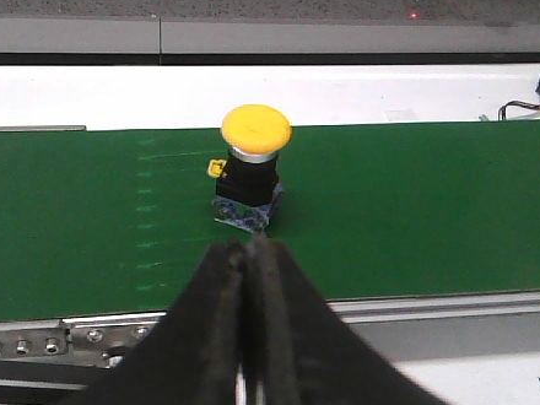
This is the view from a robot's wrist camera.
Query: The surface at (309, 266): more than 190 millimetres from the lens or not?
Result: yes
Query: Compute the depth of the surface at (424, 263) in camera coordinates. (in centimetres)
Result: 36.4 centimetres
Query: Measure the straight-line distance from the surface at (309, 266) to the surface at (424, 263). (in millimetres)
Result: 68 millimetres
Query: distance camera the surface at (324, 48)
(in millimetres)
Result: 609 millimetres
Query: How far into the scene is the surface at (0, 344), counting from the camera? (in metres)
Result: 0.312 metres
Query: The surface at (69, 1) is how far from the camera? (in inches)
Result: 20.5 inches
